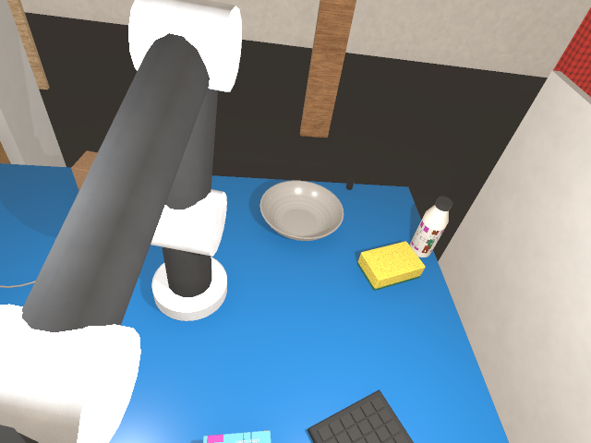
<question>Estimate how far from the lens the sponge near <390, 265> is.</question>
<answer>78.0 centimetres</answer>
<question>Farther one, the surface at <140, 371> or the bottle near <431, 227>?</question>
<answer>the bottle near <431, 227></answer>
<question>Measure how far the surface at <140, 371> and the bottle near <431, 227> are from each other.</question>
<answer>58.4 centimetres</answer>
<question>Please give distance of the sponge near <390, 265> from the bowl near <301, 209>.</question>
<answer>24.2 centimetres</answer>
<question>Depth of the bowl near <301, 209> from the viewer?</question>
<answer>90.9 centimetres</answer>
